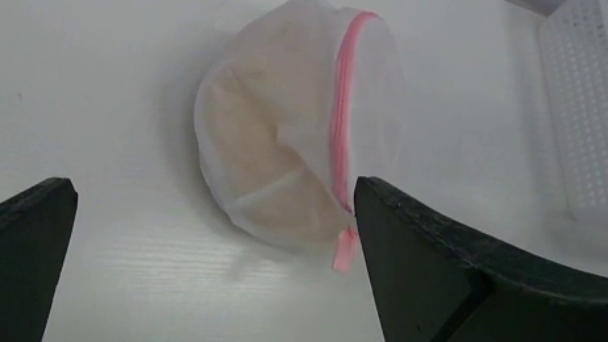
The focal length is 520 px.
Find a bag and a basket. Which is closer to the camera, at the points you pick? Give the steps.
Bag: at (299, 104), depth ~ 32.7 cm
Basket: at (596, 37), depth ~ 59.7 cm
Depths: 32.7 < 59.7
Answer: bag
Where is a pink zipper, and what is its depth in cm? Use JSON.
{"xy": [345, 78], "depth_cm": 31.5}
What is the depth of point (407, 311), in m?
0.109
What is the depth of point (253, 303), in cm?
38.5
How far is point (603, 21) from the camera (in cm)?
59.0
